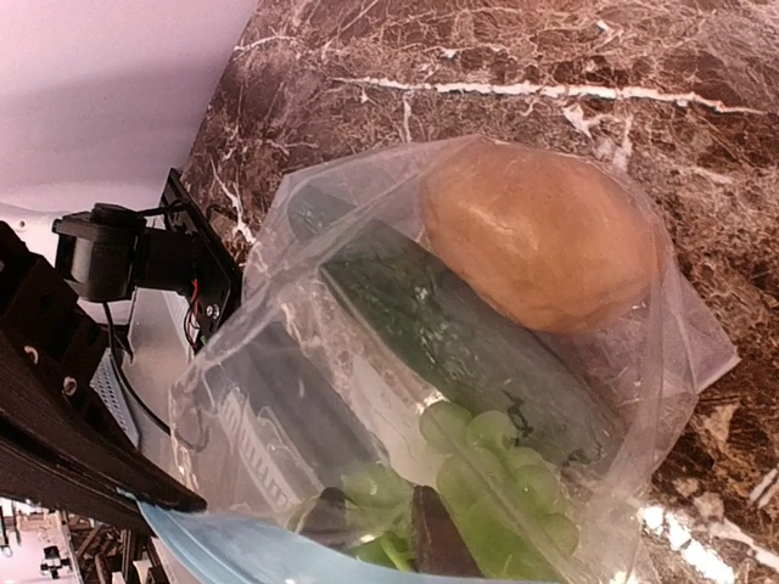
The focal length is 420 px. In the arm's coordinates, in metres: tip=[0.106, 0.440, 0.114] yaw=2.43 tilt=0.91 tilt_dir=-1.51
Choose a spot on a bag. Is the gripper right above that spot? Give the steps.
Bag: at (531, 455)
Going straight down, the gripper lands at: (379, 504)
Gap right in the picture ~ 0.007 m
Gap up in the picture ~ -0.005 m, ignoring height (the point only appears above the landing spot because of the viewpoint)
Picture right, in the arm's axes = (cos(yaw), sin(yaw)) = (cos(2.43), sin(2.43)) = (-0.757, 0.653)
Picture up, in the arm's axes = (-sin(yaw), cos(yaw)) = (-0.653, -0.757)
Move = gap right * picture right + gap up * picture up = 0.007 * (-0.757, 0.653) + (-0.005) * (-0.653, -0.757) = (-0.002, 0.008) m
Target = tip + move = (0.106, 0.440) + (-0.002, 0.008) = (0.104, 0.448) m
Length of the move = sqrt((-0.002)**2 + 0.008**2) = 0.008 m
Lined up (within 0.02 m)? 0.008 < 0.02, so yes
